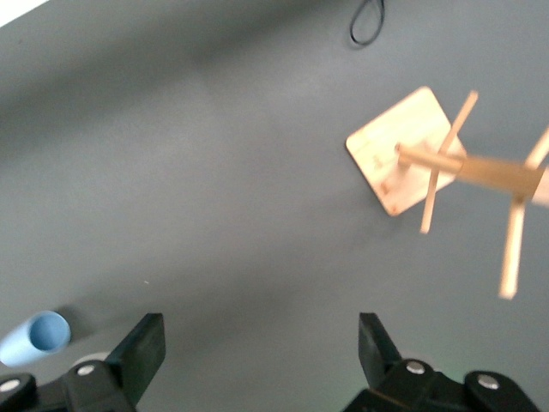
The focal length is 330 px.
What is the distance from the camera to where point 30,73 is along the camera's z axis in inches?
22.21

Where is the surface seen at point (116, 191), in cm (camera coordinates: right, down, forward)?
(-29.4, -2.8, 60.4)

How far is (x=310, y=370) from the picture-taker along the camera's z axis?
672 mm

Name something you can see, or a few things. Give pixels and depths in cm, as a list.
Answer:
- cup (39, 337): 62.6 cm

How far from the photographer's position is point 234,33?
53.8 cm

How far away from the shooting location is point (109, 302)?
655 mm

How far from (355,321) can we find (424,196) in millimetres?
271

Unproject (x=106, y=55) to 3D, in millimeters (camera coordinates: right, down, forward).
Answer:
(-286, -255, 553)

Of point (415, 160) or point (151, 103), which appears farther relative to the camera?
point (151, 103)

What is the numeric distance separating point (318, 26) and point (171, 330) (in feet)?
2.034

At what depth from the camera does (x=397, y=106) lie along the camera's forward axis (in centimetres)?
54.1

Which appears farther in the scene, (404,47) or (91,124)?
(91,124)

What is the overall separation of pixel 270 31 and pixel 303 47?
59 millimetres

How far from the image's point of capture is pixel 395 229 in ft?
1.969

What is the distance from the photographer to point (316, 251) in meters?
0.615

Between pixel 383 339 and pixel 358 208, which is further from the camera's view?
pixel 358 208

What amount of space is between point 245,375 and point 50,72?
67.2 cm

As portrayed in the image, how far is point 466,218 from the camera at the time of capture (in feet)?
1.936
